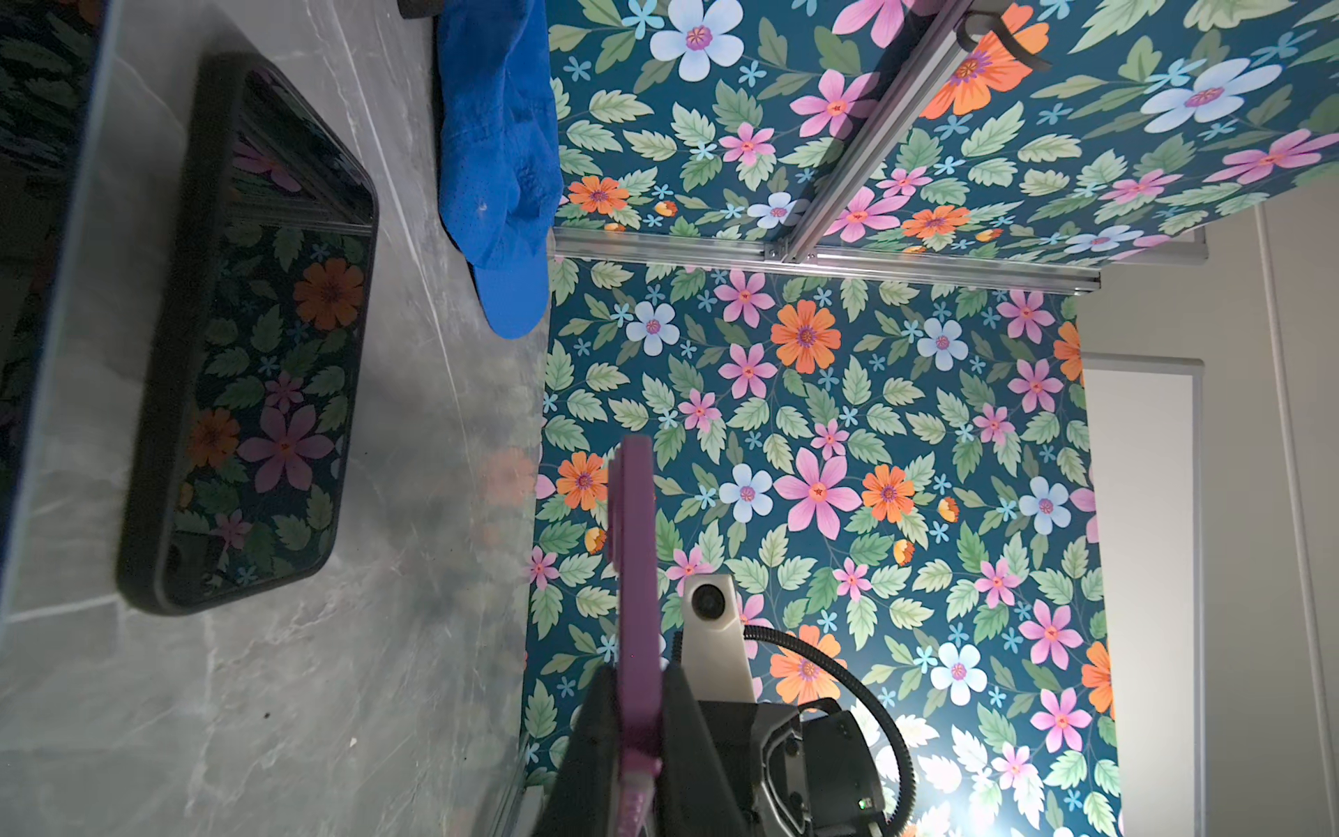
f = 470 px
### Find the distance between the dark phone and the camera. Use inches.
5.7 inches

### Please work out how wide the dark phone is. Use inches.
2.7 inches

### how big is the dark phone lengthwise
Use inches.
5.9 inches

